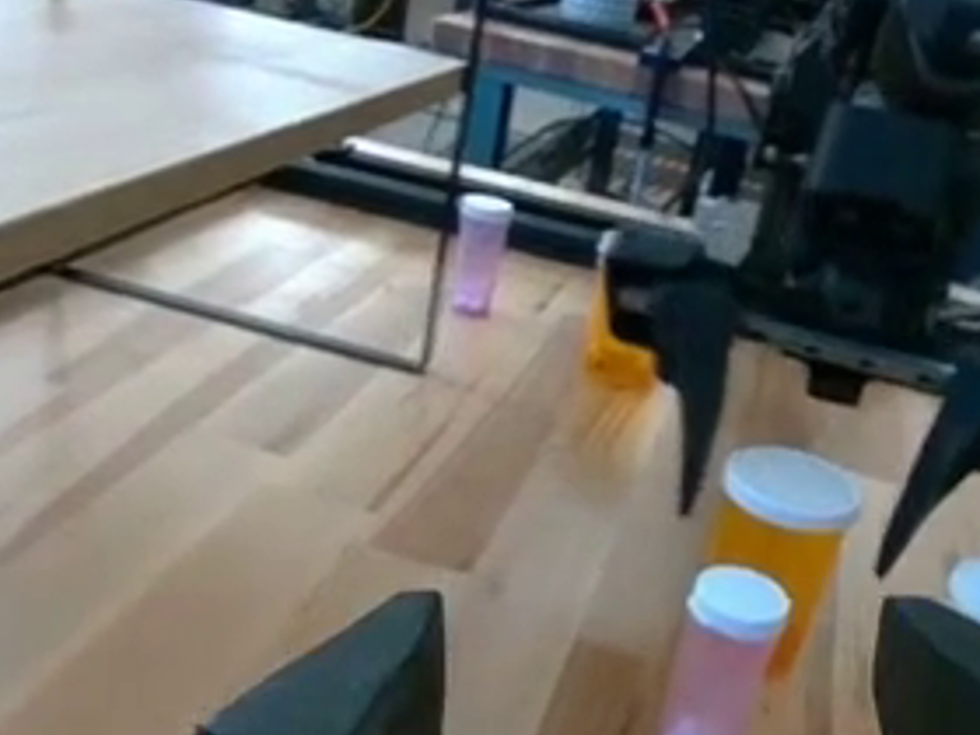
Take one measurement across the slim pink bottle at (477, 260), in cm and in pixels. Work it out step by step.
Real size ~ 6.6 cm
Edge pixels: (468, 314), (488, 197)
Apparent size = sqrt((488 - 468)**2 + (314 - 197)**2) = 119 px
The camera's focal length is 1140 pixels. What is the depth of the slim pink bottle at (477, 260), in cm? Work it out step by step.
Depth = focal length * real size / apparent size = 1140 * 6.6 / 119 = 63.2 cm
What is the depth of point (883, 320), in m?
0.395
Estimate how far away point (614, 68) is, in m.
1.716
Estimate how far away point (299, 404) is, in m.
0.496
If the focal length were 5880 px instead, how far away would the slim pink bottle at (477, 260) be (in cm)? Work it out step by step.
Depth = focal length * real size / apparent size = 5880 * 6.6 / 119 = 326.1 cm
